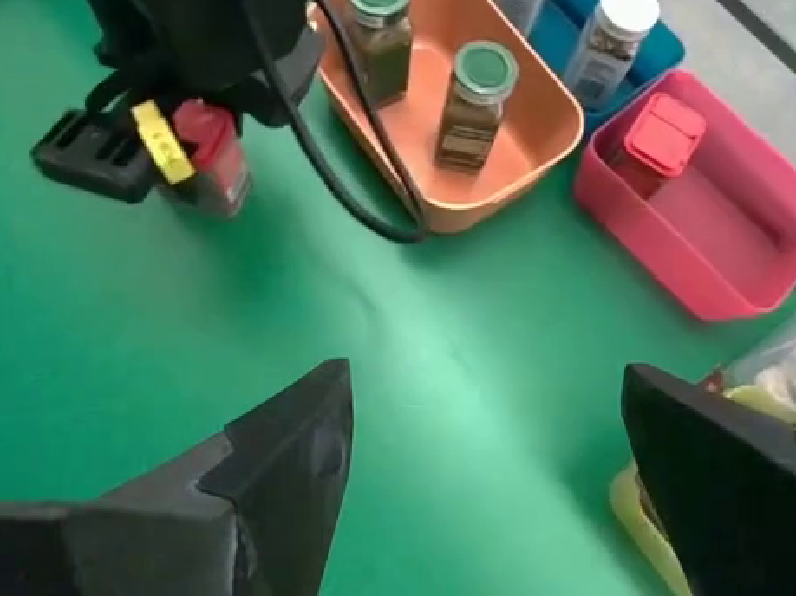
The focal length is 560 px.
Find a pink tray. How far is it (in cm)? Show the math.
Pixel: (730, 233)
Opposite edges: (644, 265), (761, 138)
Span in pixels = √((761 - 644)² + (265 - 138)²) = 173 px
Actual span ≈ 14.7 cm
Distance = focal length · actual span / span in pixels = 560 · 14.7 / 173 = 47.6 cm
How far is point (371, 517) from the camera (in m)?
0.388
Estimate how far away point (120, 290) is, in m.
0.415
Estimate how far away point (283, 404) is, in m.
0.083
